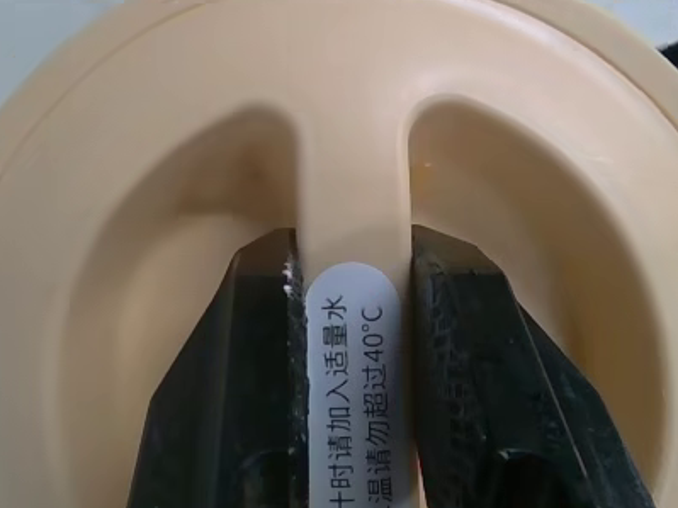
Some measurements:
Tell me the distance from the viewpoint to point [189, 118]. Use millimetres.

96 millimetres.

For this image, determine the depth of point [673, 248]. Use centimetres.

Around 10.0 centimetres.

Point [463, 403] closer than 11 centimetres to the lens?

Yes.

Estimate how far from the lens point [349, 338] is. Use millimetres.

Approximately 85 millimetres.

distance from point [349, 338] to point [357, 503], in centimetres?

approx 2.0 centimetres

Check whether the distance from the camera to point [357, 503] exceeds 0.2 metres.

No.

